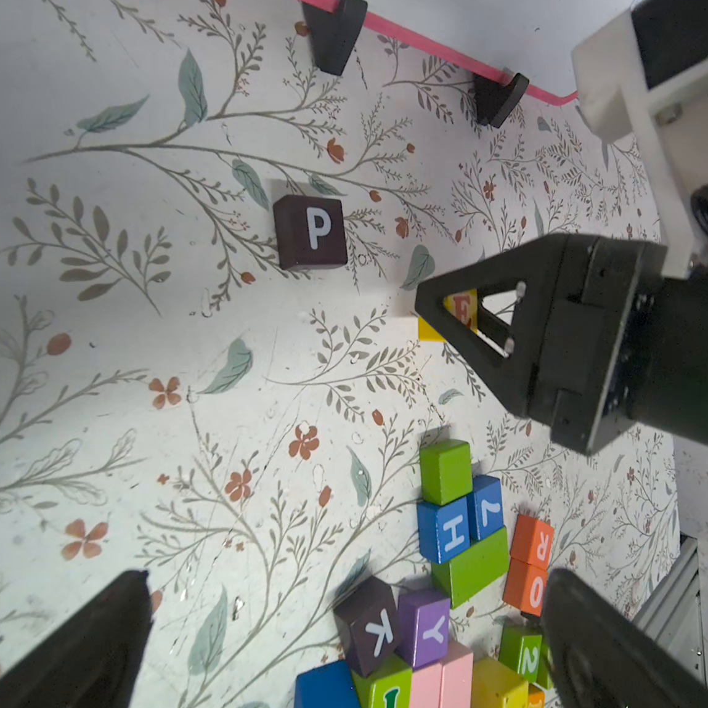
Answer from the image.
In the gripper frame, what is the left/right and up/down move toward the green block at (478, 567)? right: 7.2 centimeters, down: 14.2 centimeters
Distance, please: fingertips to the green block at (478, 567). about 19.6 centimeters
